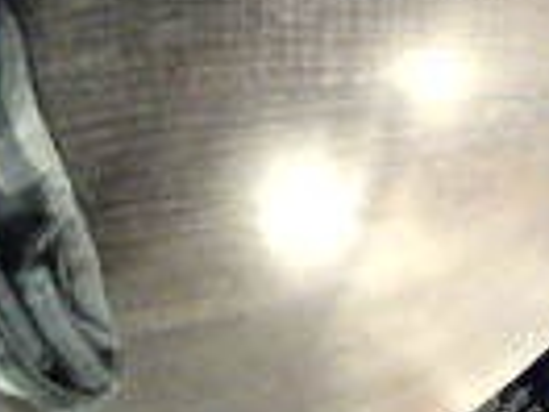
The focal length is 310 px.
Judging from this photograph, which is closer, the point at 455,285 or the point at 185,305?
the point at 185,305

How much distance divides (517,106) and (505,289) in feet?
0.38

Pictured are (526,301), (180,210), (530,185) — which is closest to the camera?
(180,210)

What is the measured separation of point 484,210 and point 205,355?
0.394 ft

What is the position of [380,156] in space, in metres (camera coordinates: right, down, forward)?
(0.030, -0.014, 0.086)

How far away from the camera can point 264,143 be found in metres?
0.08

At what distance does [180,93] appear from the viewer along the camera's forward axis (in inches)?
2.74

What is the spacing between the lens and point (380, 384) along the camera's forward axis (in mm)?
156

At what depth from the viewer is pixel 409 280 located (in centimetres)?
11.7

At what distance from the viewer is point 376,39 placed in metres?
0.07

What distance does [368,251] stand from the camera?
104mm

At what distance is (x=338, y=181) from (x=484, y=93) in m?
0.06

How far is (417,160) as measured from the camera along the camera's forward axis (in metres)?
0.09

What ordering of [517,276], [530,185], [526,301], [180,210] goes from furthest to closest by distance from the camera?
[526,301] > [517,276] > [530,185] > [180,210]

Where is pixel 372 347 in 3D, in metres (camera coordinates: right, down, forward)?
(0.039, 0.065, 0.134)

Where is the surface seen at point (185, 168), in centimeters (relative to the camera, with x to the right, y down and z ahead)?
(-2.2, -0.8, 7.9)

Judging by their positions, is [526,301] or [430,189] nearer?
[430,189]

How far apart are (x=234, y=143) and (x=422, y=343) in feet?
0.45

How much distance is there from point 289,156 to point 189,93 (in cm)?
2.9

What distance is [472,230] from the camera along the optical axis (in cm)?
11.1

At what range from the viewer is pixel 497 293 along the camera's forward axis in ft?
0.47

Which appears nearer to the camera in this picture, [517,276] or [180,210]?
[180,210]

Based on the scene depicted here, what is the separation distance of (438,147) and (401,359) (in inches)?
4.59
